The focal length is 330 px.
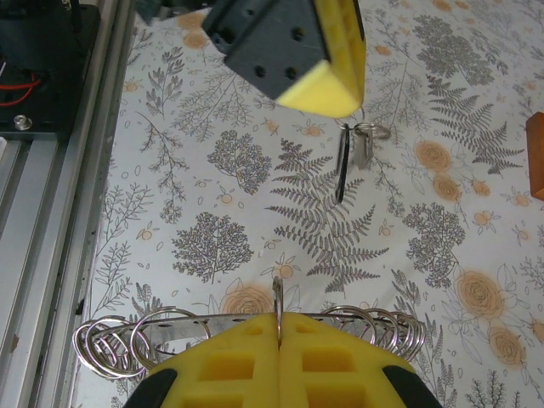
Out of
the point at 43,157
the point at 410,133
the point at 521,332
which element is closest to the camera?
the point at 521,332

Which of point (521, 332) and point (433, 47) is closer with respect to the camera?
point (521, 332)

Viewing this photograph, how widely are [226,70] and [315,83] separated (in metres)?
0.254

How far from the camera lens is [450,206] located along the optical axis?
1.051 ft

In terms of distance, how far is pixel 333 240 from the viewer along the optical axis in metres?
0.284

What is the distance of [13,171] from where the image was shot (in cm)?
27.6

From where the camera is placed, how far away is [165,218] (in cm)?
27.3

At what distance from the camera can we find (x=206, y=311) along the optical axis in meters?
0.240

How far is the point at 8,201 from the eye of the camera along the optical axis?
0.261 meters

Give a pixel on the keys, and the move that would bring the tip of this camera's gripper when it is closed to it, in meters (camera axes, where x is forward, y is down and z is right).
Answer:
(359, 148), offset (0.248, -0.093, 0.086)

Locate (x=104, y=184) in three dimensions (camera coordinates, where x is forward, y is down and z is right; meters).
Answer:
(0.284, -0.016, -0.146)

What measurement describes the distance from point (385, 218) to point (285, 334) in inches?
9.76

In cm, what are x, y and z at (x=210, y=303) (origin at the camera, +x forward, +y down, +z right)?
(24.3, 7.3, -4.7)

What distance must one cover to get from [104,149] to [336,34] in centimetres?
24.6

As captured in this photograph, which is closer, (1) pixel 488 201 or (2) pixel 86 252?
(2) pixel 86 252

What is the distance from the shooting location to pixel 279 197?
0.979 feet

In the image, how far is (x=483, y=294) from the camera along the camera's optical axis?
0.277 meters

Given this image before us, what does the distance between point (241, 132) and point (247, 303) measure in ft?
0.555
